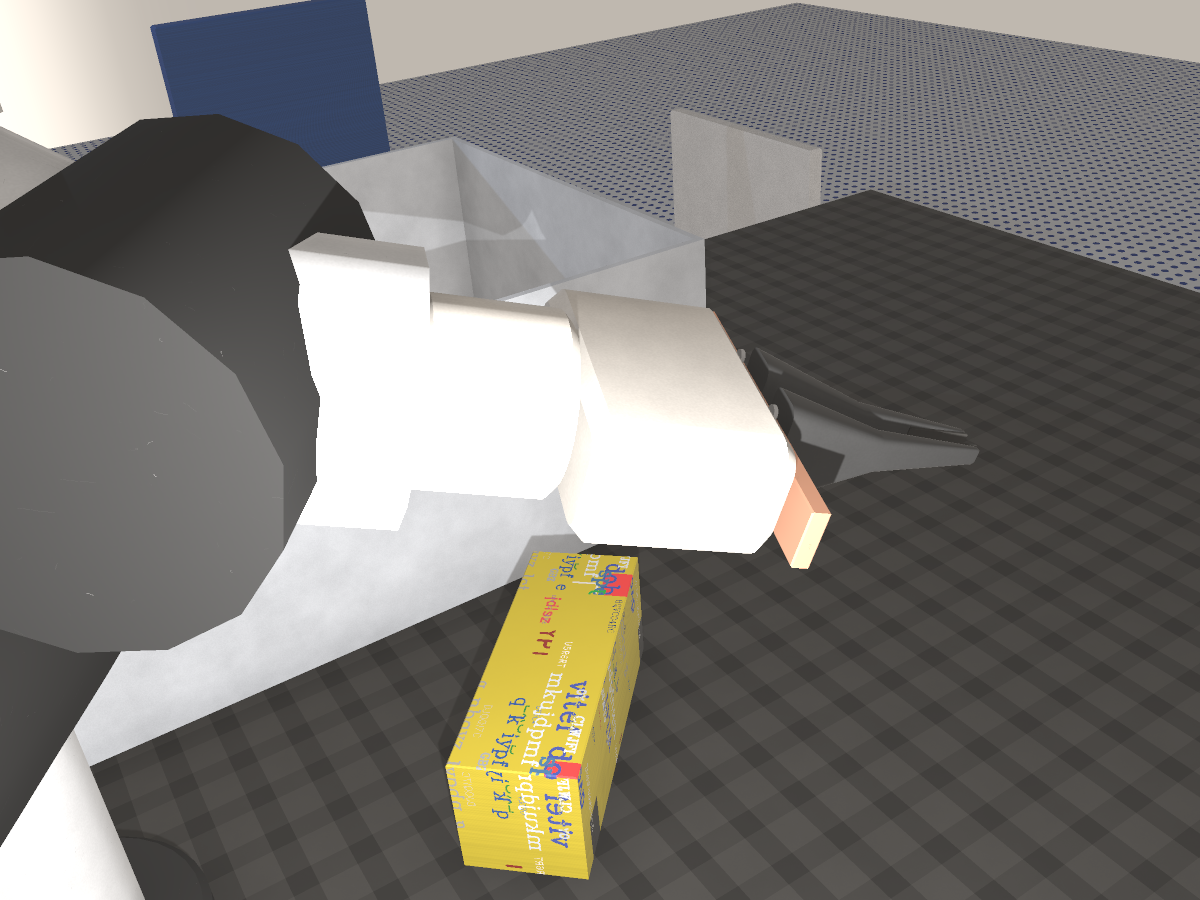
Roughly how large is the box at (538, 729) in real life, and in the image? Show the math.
True span: about 20.1 cm
Edges: (506, 869), (580, 554)
Span in the image = sqrt((580 - 506)^2 + (869 - 554)^2) = 324 px
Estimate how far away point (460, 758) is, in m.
0.58
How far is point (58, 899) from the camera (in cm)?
49.1
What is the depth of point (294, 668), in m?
0.76
